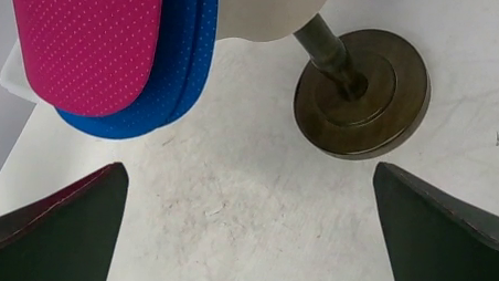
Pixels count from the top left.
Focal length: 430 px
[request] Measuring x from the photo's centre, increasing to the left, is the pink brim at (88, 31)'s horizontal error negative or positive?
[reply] Positive
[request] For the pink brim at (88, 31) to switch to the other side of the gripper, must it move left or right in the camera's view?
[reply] Right
